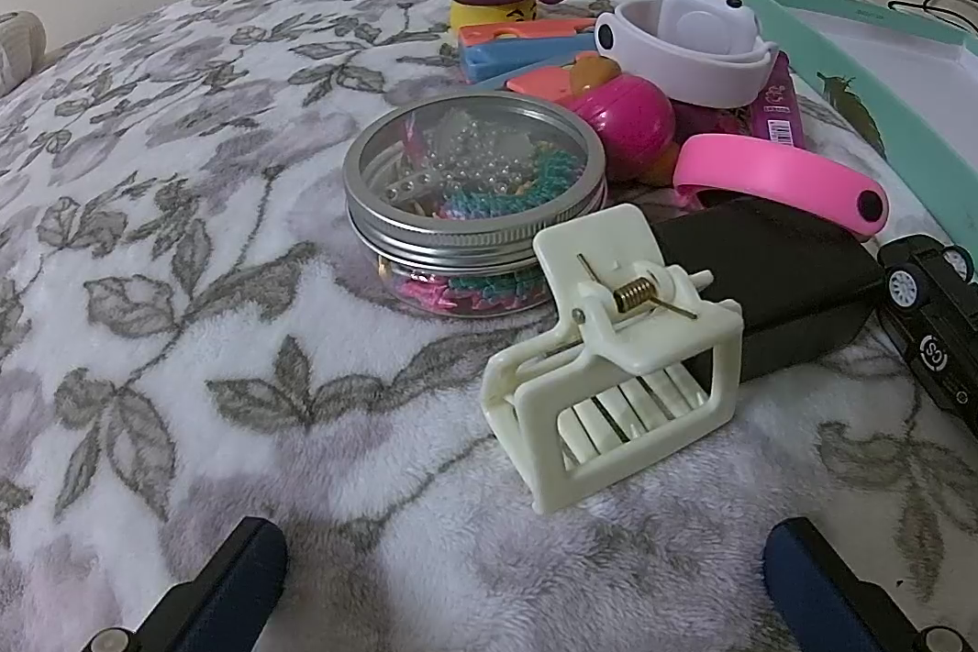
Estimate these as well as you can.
If a robot sorting these two by position mixed up its rule and ordered them left-to-right instead of right-to-left, which comes first, the jar @ column 456, row 181 or the pink wristband @ column 746, row 164? the jar
With left and right reversed by mistake, which of the jar @ column 456, row 181 or the pink wristband @ column 746, row 164 would be picked as 'the one on the left'? the pink wristband
